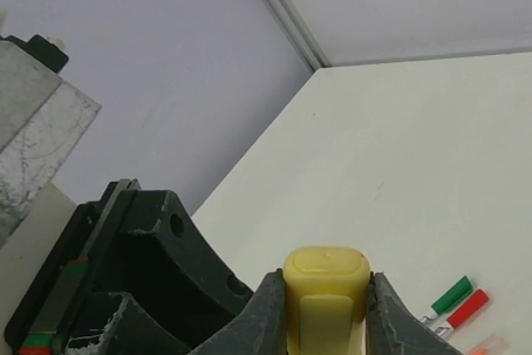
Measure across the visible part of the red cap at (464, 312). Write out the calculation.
True span ~ 3.9 cm
Opposite edges: (452, 325), (484, 293)
Apparent span = sqrt((484 - 452)**2 + (325 - 293)**2) = 45 px
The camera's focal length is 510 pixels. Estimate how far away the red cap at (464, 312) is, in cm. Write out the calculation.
Distance from the camera = focal length * true span / apparent span = 510 * 3.9 / 45 = 44.2 cm
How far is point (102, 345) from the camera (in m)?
0.121
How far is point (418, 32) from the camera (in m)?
0.754
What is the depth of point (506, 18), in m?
0.649
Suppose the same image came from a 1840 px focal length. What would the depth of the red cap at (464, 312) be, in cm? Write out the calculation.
Distance from the camera = focal length * true span / apparent span = 1840 * 3.9 / 45 = 159.5 cm
